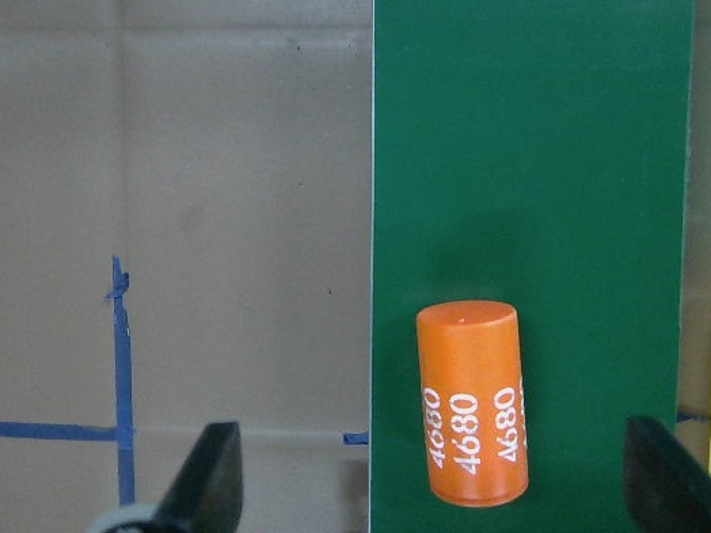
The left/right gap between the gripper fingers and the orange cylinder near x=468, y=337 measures 24mm to the right.
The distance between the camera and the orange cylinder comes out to 264mm.
